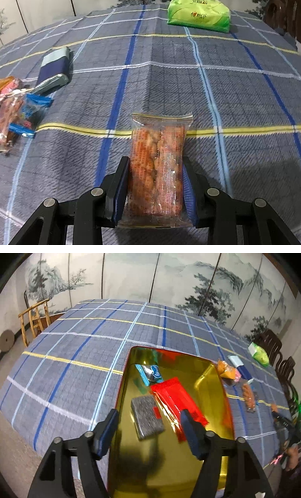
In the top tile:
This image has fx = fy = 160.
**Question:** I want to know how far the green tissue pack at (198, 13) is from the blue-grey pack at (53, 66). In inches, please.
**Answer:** Roughly 11.5 in.

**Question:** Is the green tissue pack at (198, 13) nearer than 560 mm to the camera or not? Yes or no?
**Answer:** yes

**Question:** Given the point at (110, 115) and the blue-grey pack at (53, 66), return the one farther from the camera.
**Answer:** the blue-grey pack at (53, 66)

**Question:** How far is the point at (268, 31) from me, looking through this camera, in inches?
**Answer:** About 12.7 in.

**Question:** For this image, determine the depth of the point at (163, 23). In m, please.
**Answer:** I'd say 0.322 m.

